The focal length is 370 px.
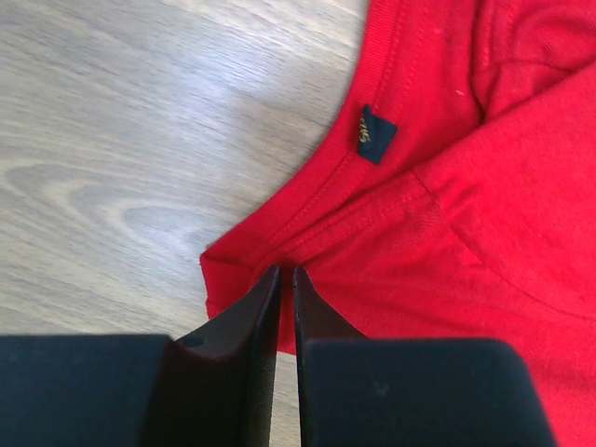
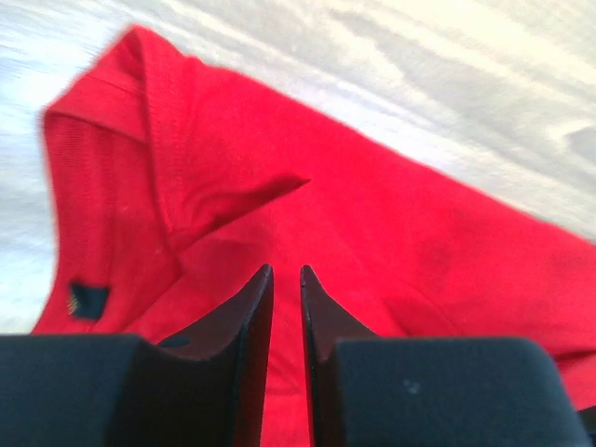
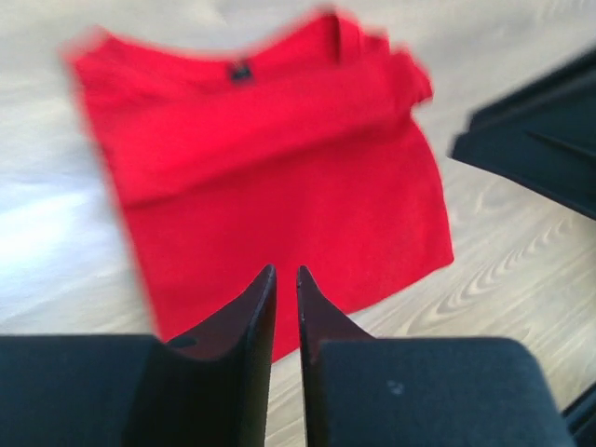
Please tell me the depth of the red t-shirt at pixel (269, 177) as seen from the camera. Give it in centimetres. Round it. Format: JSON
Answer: {"value_cm": 24}
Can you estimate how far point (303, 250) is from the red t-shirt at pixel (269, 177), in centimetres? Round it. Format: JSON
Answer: {"value_cm": 6}
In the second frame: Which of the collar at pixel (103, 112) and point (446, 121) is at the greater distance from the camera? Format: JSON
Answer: {"value": "point (446, 121)"}
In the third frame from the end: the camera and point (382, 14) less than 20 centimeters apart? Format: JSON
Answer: {"value": true}
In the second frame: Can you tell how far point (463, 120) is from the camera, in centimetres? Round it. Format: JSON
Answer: {"value_cm": 22}
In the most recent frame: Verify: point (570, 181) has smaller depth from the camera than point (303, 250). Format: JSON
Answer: {"value": true}
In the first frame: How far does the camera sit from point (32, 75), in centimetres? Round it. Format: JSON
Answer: {"value_cm": 13}
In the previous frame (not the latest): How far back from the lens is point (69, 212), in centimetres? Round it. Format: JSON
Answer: {"value_cm": 15}
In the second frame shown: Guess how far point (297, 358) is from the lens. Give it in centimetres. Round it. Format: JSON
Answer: {"value_cm": 20}
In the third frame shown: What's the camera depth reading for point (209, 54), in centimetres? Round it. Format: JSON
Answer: {"value_cm": 24}
